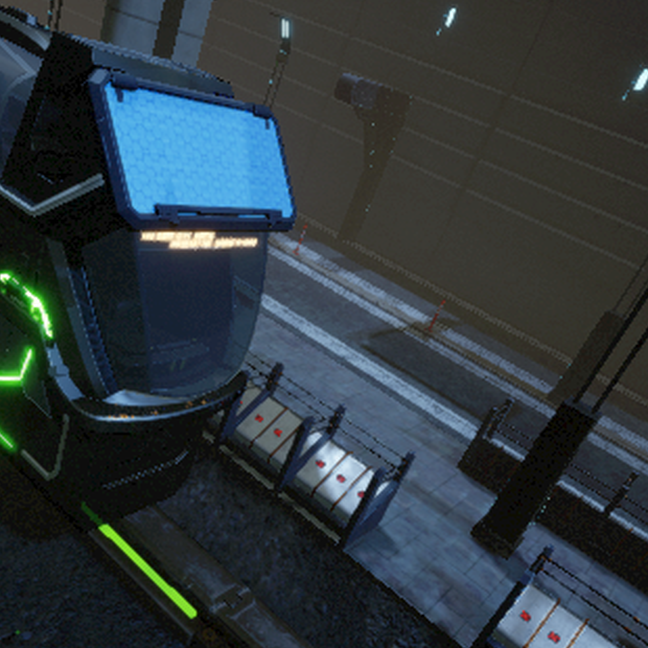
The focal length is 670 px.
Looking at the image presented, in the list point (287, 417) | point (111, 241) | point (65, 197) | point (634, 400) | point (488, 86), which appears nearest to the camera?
point (65, 197)

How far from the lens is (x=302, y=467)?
30.7 feet

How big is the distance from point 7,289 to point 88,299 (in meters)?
0.92

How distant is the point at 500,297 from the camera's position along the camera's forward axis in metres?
22.4

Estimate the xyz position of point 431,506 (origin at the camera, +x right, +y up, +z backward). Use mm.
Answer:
(1664, -2924, -10445)

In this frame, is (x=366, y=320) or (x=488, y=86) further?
(x=488, y=86)

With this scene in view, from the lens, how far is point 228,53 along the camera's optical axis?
1067 inches

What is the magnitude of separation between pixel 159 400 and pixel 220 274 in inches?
76.0

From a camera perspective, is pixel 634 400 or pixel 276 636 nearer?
pixel 276 636

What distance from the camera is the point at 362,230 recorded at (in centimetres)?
2487

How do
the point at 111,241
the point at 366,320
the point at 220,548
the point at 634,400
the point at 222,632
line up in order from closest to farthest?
1. the point at 222,632
2. the point at 111,241
3. the point at 220,548
4. the point at 366,320
5. the point at 634,400

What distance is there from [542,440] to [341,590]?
3458mm

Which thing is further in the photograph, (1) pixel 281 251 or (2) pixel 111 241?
(1) pixel 281 251

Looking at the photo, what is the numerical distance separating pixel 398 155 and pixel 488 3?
15.9ft

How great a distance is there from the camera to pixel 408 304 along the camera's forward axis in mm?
20223

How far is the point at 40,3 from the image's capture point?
32.6 metres

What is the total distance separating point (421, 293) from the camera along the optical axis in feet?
71.5

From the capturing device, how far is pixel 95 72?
586 cm

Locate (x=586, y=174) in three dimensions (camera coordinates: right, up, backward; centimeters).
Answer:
(728, 401, -2068)

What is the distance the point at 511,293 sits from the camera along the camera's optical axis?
22.2m

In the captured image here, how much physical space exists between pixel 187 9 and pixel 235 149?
7.08m

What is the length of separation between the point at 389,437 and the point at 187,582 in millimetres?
5430

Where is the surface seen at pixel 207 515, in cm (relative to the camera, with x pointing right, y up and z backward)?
(-169, -278, -923)
